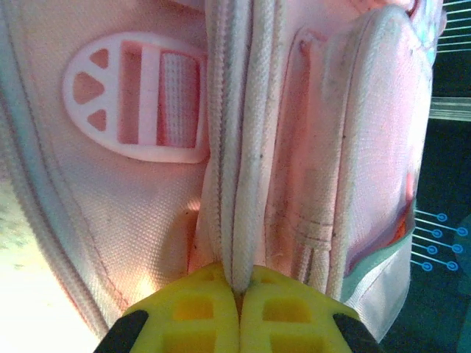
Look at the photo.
> Could you estimate how far the white buckle at (135, 106) is from the fingertips of the gripper in centimeters?
6.3 centimetres
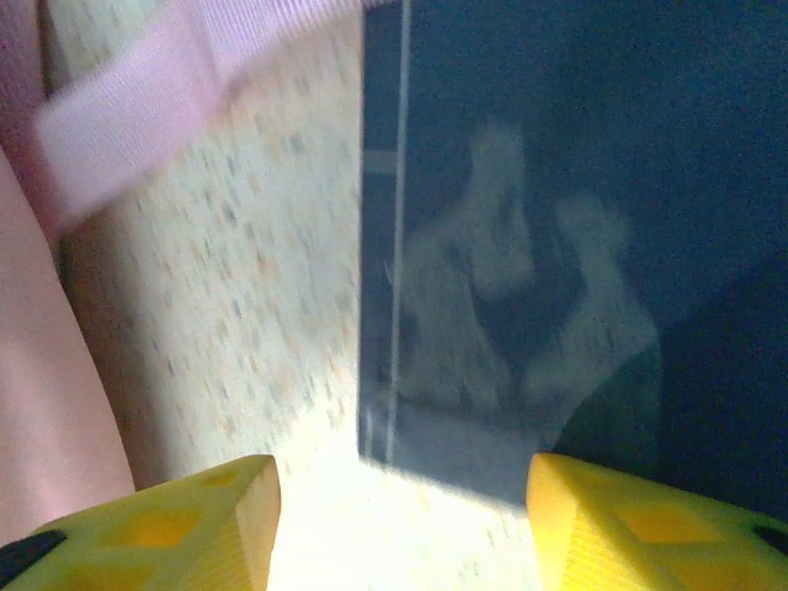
> Could you estimate how far the pink strap at (160, 110) is from the fingertips of the gripper in centimeters?
11.0 centimetres
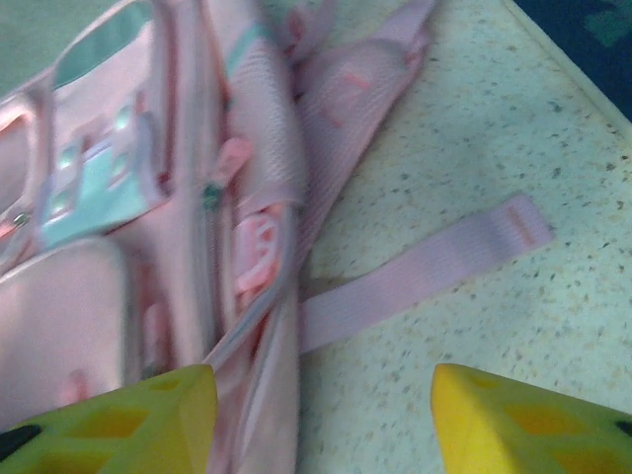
> Could you estimate how far the loose strap at (425, 267) is from the fingertips of the gripper in centimeters?
12.0 centimetres
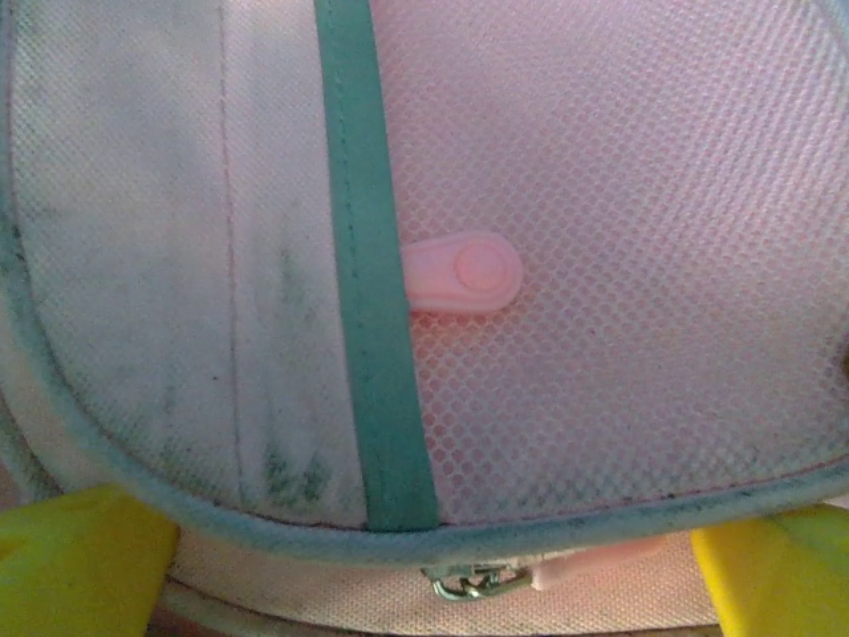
> Could you estimate how far the teal trim strip at (366, 266) is from the fingertips of the gripper in centimeters?
4.5 centimetres
